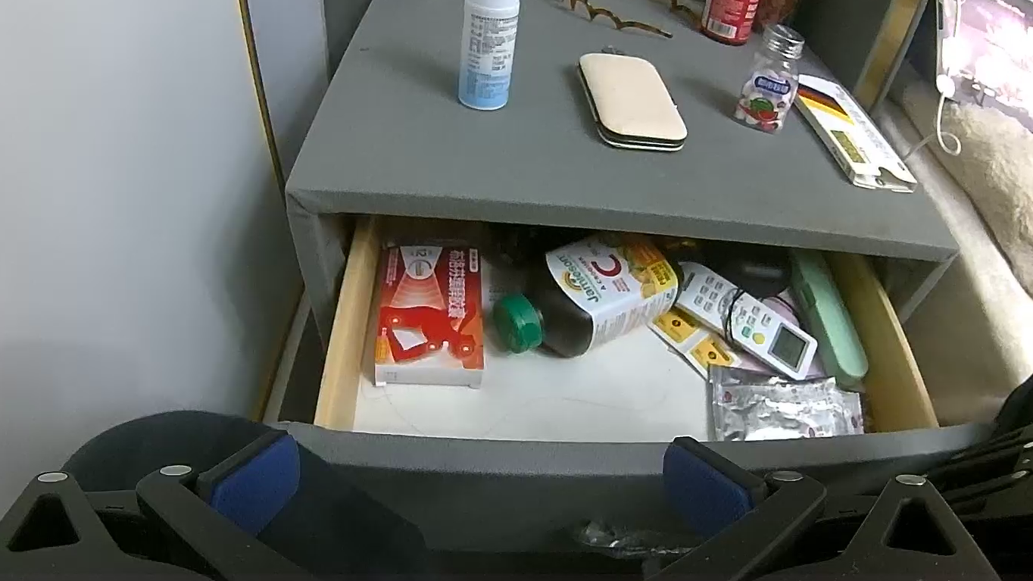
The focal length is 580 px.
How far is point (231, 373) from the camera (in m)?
0.557
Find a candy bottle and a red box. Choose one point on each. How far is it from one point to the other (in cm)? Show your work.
Candy bottle: at (767, 83), depth ≈ 36.9 cm
Red box: at (430, 318), depth ≈ 40.6 cm
Offset across the image ≈ 30.9 cm
Depth offset = 40.6 − 36.9 = 3.7 cm
Straight-line distance = √(offset across the image² + depth offset²) = √(30.9² + 3.7²) = 31.1 cm
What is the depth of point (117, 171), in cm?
32.9
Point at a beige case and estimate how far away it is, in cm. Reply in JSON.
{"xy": [635, 102], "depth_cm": 38.9}
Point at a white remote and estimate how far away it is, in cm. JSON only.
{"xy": [748, 318], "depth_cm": 42.7}
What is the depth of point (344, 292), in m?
0.377
